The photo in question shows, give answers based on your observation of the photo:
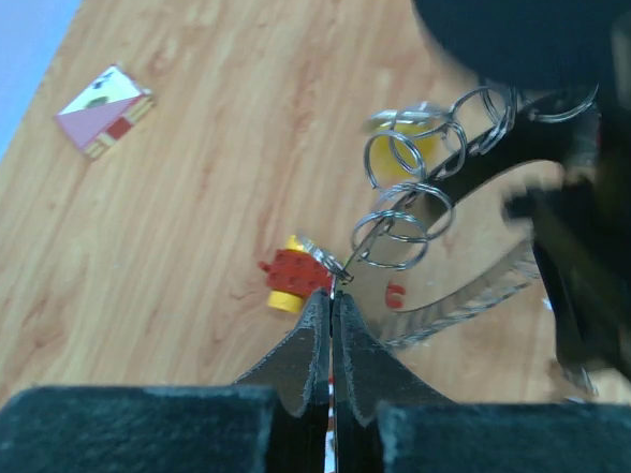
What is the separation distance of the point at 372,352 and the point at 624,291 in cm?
6.8

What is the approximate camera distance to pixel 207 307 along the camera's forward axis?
0.41 metres

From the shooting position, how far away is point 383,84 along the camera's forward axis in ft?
1.46

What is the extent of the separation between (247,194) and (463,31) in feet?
1.24

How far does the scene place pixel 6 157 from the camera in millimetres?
539

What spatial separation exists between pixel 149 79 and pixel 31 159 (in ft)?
0.52

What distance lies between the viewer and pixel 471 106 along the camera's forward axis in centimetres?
41.5

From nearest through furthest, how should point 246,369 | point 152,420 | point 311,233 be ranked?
1. point 152,420
2. point 246,369
3. point 311,233

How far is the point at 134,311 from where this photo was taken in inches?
16.99

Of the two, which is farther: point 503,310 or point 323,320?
point 503,310

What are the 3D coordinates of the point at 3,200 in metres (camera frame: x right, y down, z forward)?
(-0.339, -0.039, 0.518)

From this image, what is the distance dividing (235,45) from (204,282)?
0.26 m

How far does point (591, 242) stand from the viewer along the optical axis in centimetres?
12.7

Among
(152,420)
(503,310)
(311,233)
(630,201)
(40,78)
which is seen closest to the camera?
(152,420)

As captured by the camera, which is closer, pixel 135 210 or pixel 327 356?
pixel 327 356

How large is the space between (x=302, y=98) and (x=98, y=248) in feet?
0.82

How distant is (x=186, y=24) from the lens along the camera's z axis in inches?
21.21

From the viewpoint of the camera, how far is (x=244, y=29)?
514mm

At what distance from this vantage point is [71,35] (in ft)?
1.91

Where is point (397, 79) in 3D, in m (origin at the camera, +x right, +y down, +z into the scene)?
(0.079, -0.149, 0.443)

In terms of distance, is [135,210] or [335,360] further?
[135,210]

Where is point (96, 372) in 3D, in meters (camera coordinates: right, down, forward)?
(-0.197, 0.123, 0.421)

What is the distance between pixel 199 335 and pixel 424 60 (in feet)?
1.08
